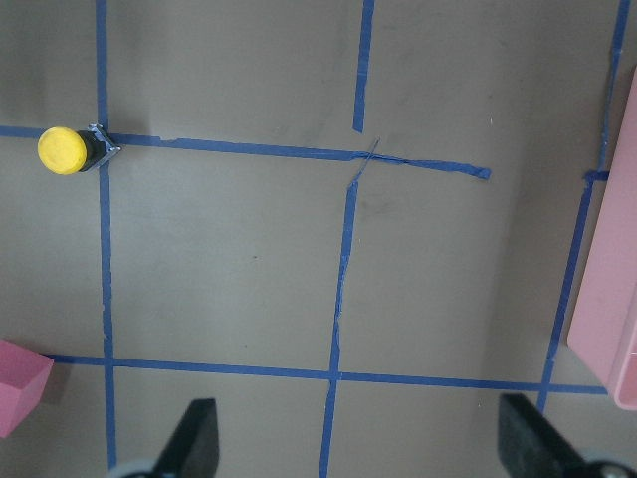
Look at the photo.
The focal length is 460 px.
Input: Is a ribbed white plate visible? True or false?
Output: false
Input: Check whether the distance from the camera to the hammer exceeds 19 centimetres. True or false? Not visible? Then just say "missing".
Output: missing
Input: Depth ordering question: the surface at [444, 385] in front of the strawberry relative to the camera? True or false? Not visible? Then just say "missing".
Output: missing
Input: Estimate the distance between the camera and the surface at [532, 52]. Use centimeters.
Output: 42.8 centimetres
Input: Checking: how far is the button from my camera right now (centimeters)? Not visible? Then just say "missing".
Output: 37.1 centimetres
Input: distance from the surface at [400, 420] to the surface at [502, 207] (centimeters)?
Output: 25.9 centimetres
